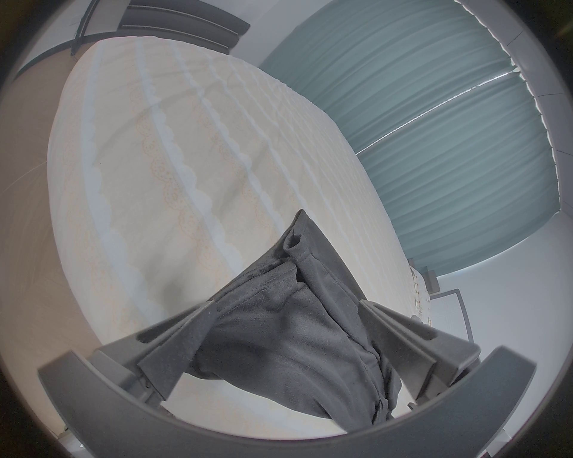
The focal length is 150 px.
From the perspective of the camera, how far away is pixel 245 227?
0.15 meters

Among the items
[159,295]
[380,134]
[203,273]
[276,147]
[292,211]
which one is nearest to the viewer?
[159,295]

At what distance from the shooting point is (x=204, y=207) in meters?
0.13

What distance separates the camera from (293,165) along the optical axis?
0.27 metres

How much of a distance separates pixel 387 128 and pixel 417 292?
4.888ft

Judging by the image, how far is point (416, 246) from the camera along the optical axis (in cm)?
142.1

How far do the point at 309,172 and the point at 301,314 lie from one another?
0.26m

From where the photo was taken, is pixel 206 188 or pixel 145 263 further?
pixel 206 188

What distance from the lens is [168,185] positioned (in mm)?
110

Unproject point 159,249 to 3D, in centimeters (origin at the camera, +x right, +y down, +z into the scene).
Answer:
(-9.1, 1.5, 9.2)

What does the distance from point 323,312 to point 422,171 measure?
1699 millimetres

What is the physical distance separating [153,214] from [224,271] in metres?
0.07

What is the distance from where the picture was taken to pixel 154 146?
0.11 meters

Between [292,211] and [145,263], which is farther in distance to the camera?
[292,211]

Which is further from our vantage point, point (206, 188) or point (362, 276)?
point (362, 276)

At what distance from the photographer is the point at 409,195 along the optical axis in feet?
4.18

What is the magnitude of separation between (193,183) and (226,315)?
0.12 m

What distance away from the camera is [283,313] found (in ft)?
0.47

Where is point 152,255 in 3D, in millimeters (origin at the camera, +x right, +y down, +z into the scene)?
(-93, 18, 87)

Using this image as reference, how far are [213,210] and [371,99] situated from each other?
1781 mm

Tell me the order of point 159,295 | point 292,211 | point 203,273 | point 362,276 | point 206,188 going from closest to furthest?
1. point 159,295
2. point 203,273
3. point 206,188
4. point 292,211
5. point 362,276

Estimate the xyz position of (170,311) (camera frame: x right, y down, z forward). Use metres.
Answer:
(-0.079, 0.056, 0.083)

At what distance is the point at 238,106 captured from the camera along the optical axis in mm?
222
